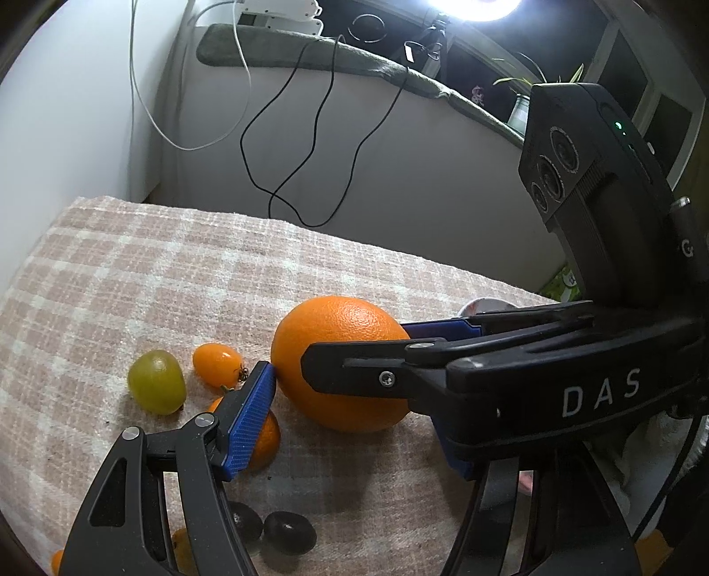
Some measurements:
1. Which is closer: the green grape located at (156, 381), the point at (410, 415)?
the green grape located at (156, 381)
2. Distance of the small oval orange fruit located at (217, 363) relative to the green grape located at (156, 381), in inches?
approx. 1.4 inches
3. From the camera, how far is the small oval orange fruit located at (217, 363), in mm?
approx. 125 millimeters
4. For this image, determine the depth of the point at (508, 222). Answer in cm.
approx. 59.5 centimeters
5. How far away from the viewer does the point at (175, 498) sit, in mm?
approx. 83 millimeters
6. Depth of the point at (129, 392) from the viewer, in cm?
approx. 10.6 centimeters
